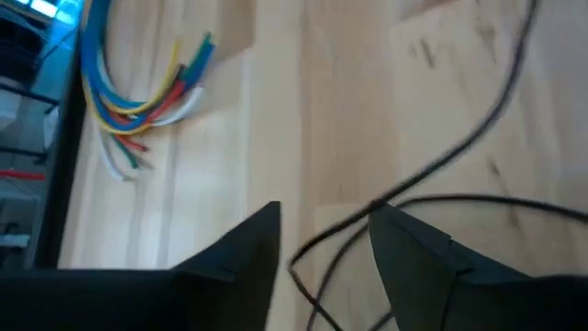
Is the spot at column 333, row 99 less than 14 in away from where the picture was taken? Return JSON.
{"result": true}
Now find how far the spot at column 571, row 59 is from the spot at column 80, row 104. (Unit: inches) Return JSON.
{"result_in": 17.7}
Ranking the spot at column 554, row 160 and the spot at column 313, row 261 by distance from the camera, which comes out farther? Return JSON.
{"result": "spot at column 313, row 261"}
Give the 3D distance separating the spot at column 333, row 99 and the spot at column 554, row 160. (Unit: inches) Return JSON.
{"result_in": 3.8}
Which sits further from the lens, the spot at column 515, row 55 or the spot at column 105, row 124? Return JSON.
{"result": "spot at column 105, row 124"}
